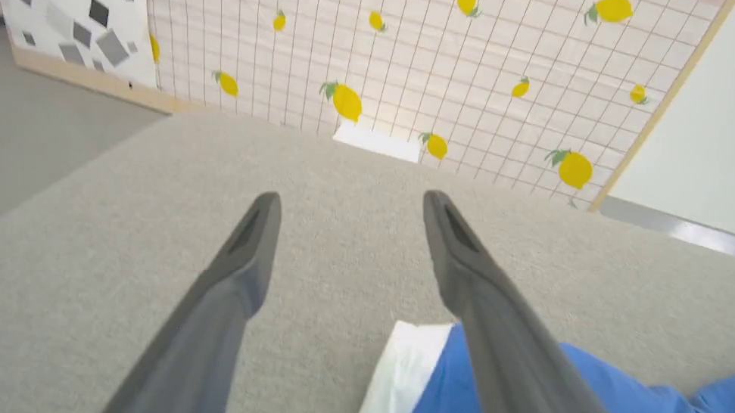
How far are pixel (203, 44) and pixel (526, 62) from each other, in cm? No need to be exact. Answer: That's roughly 78 centimeters.
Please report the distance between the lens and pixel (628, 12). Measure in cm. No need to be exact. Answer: Looks like 71 centimeters.
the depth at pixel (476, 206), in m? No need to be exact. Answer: Around 0.40 meters.
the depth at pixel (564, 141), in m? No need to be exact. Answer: Maybe 0.89 meters.
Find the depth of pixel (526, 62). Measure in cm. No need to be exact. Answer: 80 centimeters, roughly.
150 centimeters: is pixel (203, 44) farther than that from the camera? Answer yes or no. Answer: No.
